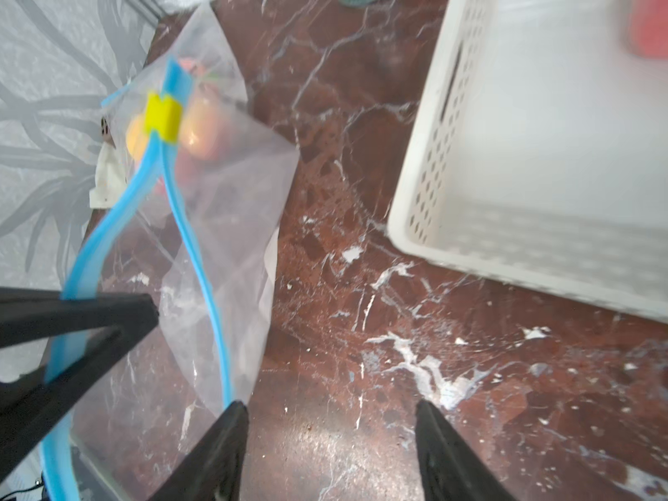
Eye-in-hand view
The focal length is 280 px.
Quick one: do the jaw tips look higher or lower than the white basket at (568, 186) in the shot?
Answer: Lower.
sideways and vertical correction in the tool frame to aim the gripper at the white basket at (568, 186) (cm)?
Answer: 18.0 cm right, 3.4 cm up.
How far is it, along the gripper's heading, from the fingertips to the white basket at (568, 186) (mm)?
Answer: 150 mm.
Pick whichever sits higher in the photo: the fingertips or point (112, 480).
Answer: The fingertips.
